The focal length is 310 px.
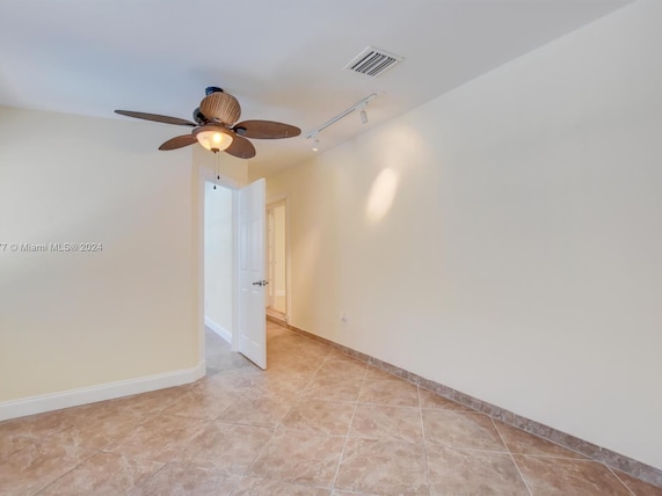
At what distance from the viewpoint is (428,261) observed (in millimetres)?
2938

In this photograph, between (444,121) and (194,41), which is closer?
(194,41)

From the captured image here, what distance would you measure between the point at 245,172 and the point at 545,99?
10.8 feet

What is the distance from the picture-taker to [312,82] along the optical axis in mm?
2499

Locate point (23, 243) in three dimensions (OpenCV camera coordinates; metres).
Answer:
(-2.61, -0.04, 2.58)

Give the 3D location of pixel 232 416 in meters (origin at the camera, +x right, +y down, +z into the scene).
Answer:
(-0.80, 1.37, 2.50)

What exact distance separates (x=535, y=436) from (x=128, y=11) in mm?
3683

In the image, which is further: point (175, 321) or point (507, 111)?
point (175, 321)

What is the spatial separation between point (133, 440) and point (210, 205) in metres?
3.65

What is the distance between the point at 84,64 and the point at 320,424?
3110mm

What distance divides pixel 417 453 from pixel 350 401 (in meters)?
0.81

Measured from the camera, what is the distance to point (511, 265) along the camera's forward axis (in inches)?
92.5

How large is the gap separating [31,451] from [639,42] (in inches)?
180

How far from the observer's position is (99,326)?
9.23 ft

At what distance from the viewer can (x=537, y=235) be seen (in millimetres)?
2211

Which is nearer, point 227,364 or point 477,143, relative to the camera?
point 477,143

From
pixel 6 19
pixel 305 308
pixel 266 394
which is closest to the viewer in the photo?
pixel 6 19

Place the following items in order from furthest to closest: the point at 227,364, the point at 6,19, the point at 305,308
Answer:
the point at 305,308, the point at 227,364, the point at 6,19

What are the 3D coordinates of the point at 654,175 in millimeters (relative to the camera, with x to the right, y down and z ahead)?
(1791, -402, 1757)

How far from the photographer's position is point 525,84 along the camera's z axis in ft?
7.46

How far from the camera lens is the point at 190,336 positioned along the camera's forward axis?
319cm

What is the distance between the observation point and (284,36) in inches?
76.5

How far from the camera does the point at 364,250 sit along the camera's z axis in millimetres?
3658
